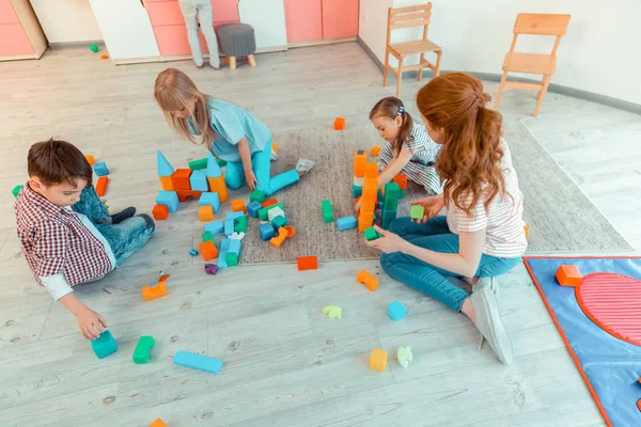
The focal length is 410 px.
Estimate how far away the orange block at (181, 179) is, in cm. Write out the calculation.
Endpoints: (181, 168), (181, 190)
Physical span ~ 12.1 cm
Span in the image = 190 - 168 = 22 px
Distance = focal length * physical span / span in the image = 410 * 12.1 / 22 = 225.5 cm
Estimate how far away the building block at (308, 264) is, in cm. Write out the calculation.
Endpoints: (296, 263), (318, 263)
Physical span ~ 10.0 cm
Span in the image = 318 - 296 = 22 px
Distance = focal length * physical span / span in the image = 410 * 10.0 / 22 = 186.4 cm
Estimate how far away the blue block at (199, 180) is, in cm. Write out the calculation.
Endpoints: (199, 169), (199, 191)
Physical span ~ 11.8 cm
Span in the image = 191 - 169 = 22 px
Distance = focal length * physical span / span in the image = 410 * 11.8 / 22 = 219.9 cm
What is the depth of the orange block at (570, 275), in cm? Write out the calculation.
Endpoints: (555, 275), (582, 275)
Physical span ~ 11.9 cm
Span in the image = 582 - 555 = 27 px
Distance = focal length * physical span / span in the image = 410 * 11.9 / 27 = 180.7 cm
